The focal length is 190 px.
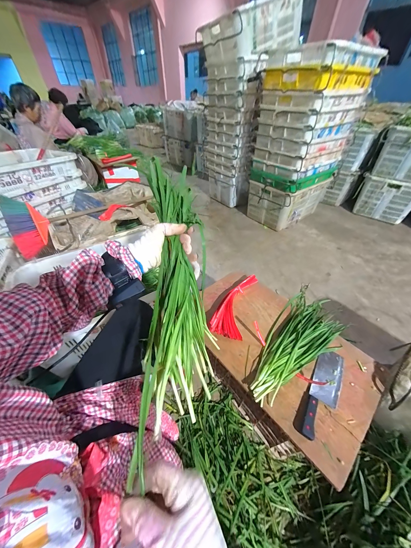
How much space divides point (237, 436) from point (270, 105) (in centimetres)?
183.1

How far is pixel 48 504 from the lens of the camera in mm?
192

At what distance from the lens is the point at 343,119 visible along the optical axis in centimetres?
133.7

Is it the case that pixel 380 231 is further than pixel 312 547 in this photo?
Yes

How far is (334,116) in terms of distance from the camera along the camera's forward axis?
126.5 centimetres

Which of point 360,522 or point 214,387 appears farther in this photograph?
point 214,387

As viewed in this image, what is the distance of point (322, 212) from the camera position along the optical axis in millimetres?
1998

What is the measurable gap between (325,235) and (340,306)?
0.865m

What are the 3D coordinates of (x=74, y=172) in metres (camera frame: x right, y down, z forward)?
(-0.886, -0.686, 1.315)

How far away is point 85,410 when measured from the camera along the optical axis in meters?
0.385

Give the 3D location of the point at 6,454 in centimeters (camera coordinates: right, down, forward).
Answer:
(-19.3, 17.6, 18.9)

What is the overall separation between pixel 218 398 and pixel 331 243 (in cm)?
152.7

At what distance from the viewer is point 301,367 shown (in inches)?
22.76

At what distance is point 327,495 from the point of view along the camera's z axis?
56.9cm

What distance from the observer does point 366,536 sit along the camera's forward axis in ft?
1.566

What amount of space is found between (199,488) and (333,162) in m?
2.066

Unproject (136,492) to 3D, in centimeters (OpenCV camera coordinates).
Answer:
(-7.6, 24.2, 21.5)

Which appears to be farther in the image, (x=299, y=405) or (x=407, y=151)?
(x=407, y=151)

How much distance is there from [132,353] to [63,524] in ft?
1.042

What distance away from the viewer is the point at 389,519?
48.1 cm

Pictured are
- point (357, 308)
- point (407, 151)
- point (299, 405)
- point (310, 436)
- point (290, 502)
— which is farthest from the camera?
point (407, 151)

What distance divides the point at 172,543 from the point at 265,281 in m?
1.206

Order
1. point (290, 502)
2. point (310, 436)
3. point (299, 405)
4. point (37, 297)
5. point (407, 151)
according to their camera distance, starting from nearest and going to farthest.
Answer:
point (37, 297) → point (310, 436) → point (299, 405) → point (290, 502) → point (407, 151)
